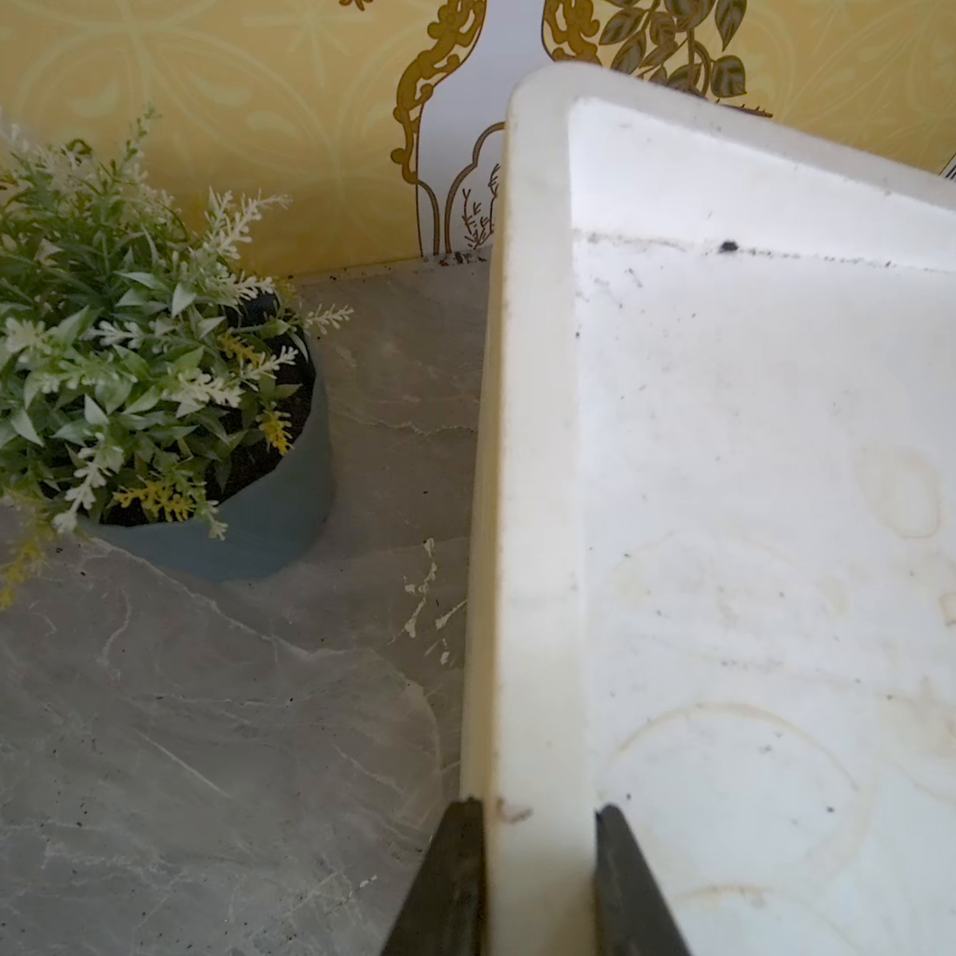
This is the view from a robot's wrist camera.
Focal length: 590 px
In the pointing direction, the distance still to close between the jaws and the potted plant at (91, 362) is 124 millimetres.
The potted plant at (91, 362) lies to the gripper's left.
